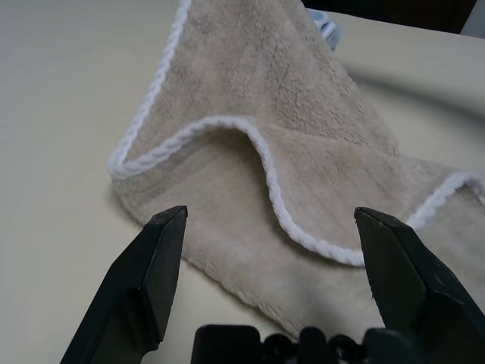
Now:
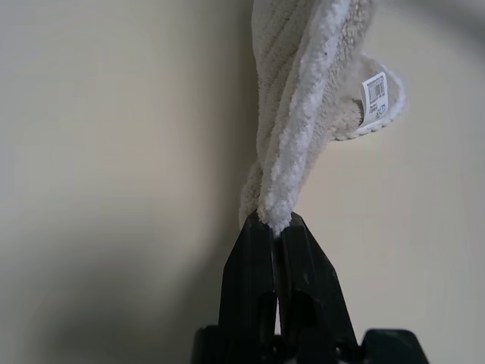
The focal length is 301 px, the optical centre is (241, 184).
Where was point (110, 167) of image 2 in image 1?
[113, 231]
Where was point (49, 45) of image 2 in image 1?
[81, 154]
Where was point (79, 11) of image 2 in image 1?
[103, 129]
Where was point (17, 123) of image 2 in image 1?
[54, 208]
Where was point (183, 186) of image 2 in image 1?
hidden
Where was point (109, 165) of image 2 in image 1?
[113, 229]
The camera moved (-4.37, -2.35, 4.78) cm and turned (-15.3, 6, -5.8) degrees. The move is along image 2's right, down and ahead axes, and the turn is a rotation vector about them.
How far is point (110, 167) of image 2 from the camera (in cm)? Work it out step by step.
Same point in image 1: (113, 231)
Lens distortion: small
Corrected for the turn = (113, 231) rotated by (15.3, -6, 5.8) degrees = (74, 135)
Parallax in x = 74 − 110 = -36 px
Pixels from centre = 74 − 241 = -167 px
Depth = (focal length × move right − pixels from centre × move ahead) ÷ parallax = (301 × (-4.37) − (-167) × 4.78) ÷ (-36) = (-1315.37 − (-798.26)) ÷ (-36) = -517.11 ÷ (-36) = 14.4 cm
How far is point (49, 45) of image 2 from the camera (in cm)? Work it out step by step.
Same point in image 1: (81, 154)
Lens distortion: small
Corrected for the turn = (81, 154) rotated by (15.3, -6, 5.8) degrees = (32, 43)
Parallax in x = 32 − 49 = -17 px
Pixels from centre = 32 − 241 = -209 px
Depth = (focal length × move right − pixels from centre × move ahead) ÷ parallax = (301 × (-4.37) − (-209) × 4.78) ÷ (-17) = (-1315.37 − (-999.02)) ÷ (-17) = -316.35 ÷ (-17) = 18.6 cm
